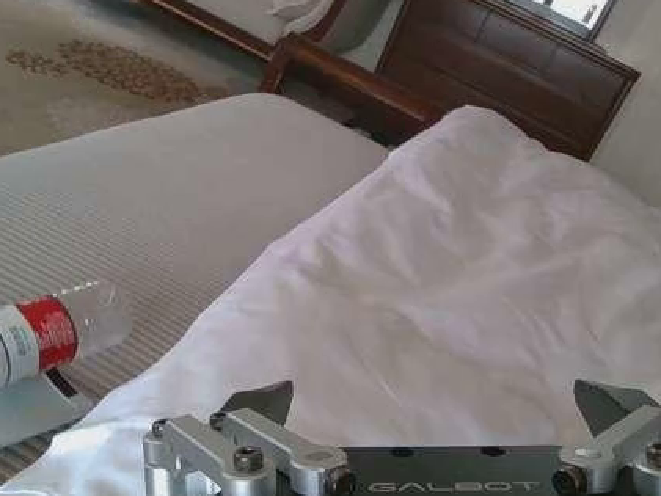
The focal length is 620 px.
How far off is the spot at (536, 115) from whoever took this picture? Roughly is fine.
286 centimetres
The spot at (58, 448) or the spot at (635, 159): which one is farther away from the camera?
The spot at (635, 159)
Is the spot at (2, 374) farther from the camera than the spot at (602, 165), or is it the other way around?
The spot at (602, 165)
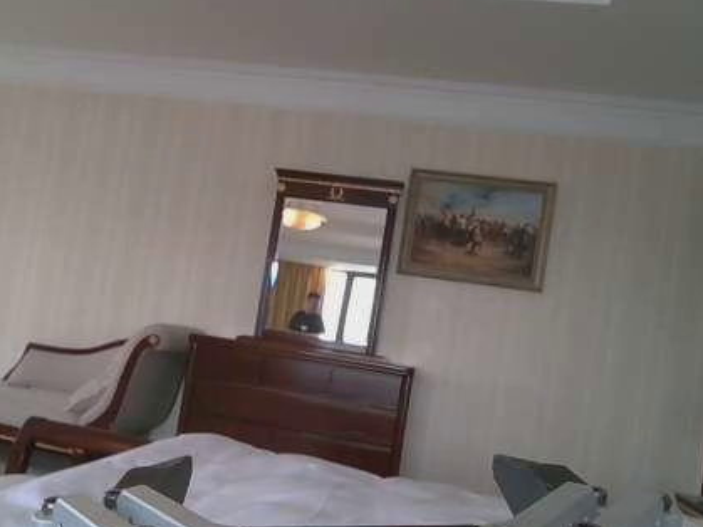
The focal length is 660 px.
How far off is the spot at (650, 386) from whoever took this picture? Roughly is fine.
348 centimetres
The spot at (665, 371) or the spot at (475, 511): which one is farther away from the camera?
The spot at (665, 371)
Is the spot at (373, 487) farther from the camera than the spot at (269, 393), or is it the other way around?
The spot at (269, 393)
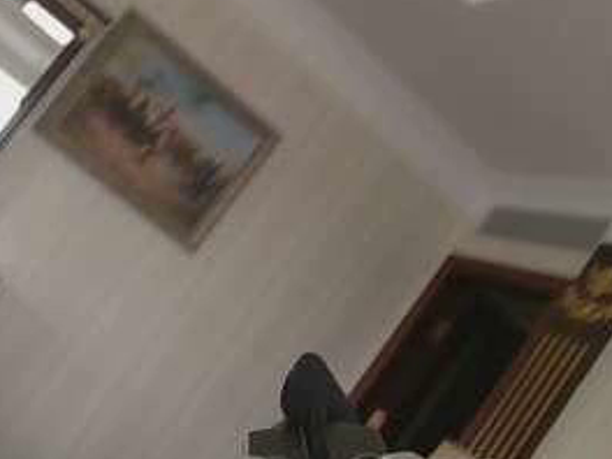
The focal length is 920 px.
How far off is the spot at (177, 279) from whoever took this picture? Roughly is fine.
359 centimetres
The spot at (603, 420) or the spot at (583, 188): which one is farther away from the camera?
The spot at (583, 188)
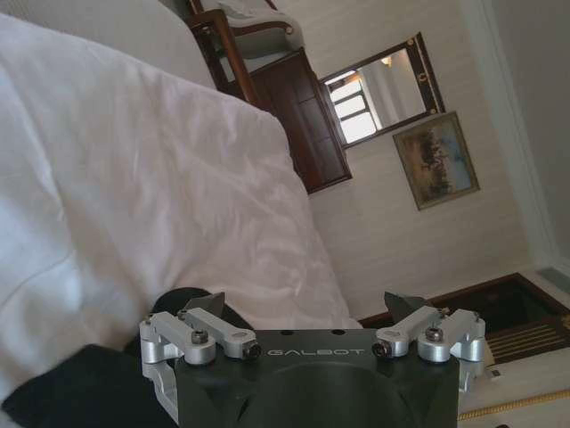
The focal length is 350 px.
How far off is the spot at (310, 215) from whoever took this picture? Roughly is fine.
145 centimetres
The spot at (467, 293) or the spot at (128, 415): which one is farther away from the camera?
The spot at (467, 293)
